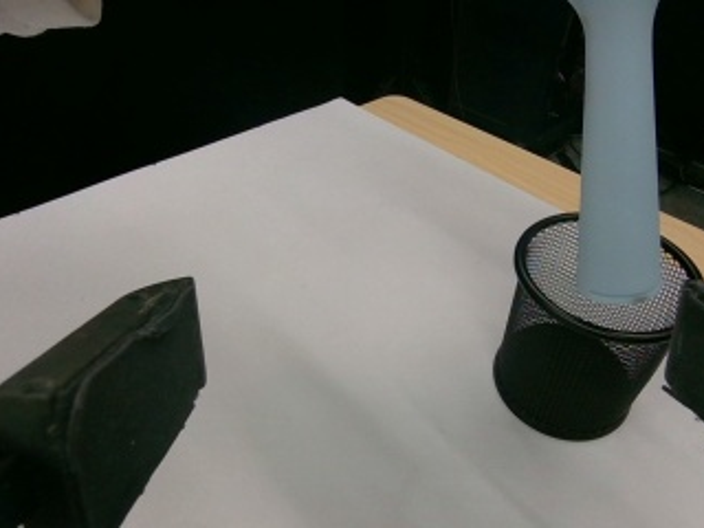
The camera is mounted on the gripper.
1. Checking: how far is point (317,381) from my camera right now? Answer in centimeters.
30 cm.
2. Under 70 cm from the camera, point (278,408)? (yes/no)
Yes.
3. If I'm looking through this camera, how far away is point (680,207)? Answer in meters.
1.43 m.
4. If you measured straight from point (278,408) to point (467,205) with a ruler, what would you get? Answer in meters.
0.25 m.
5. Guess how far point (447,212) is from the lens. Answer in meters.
0.43 m.
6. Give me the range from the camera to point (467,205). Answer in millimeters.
432 mm.
